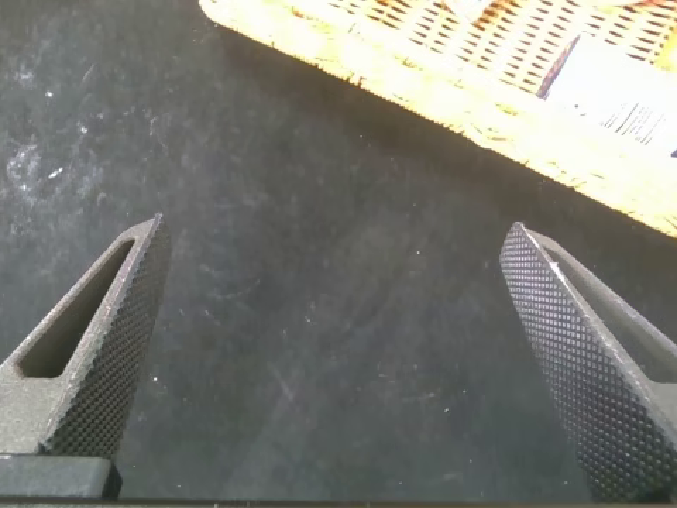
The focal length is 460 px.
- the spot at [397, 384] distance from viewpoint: 0.27m
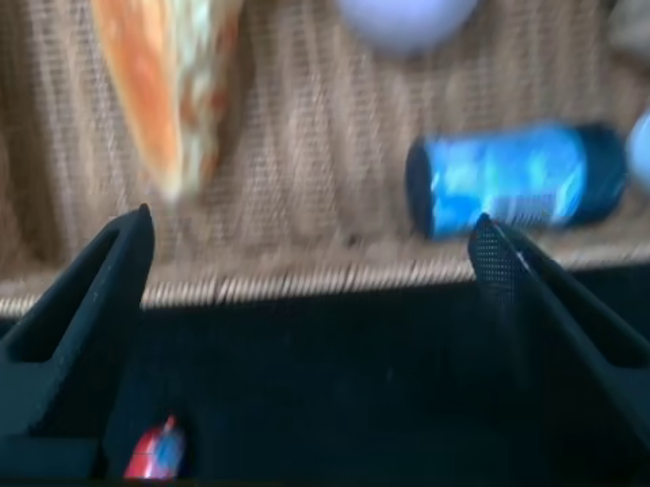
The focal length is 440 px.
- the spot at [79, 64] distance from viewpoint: 0.23m
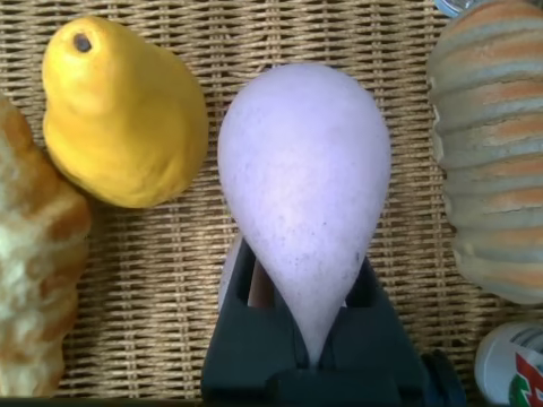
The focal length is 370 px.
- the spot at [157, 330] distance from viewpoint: 0.19m
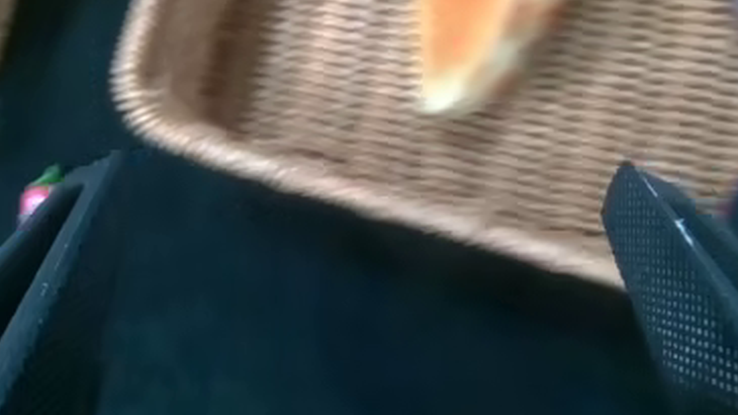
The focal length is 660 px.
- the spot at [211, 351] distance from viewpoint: 0.29m
